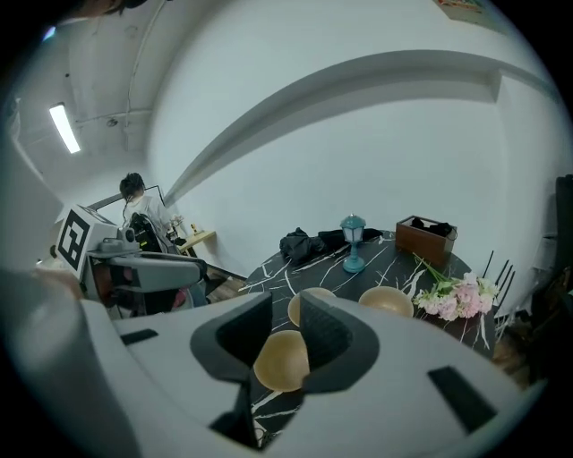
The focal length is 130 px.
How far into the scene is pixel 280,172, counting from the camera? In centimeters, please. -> ~81.0 cm
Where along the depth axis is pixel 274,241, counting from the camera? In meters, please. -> ~1.075 m
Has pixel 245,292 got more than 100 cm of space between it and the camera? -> no
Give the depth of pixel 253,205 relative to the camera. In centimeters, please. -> ~103.9 cm
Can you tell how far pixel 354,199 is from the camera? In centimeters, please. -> ~65.3 cm
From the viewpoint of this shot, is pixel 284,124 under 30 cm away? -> no
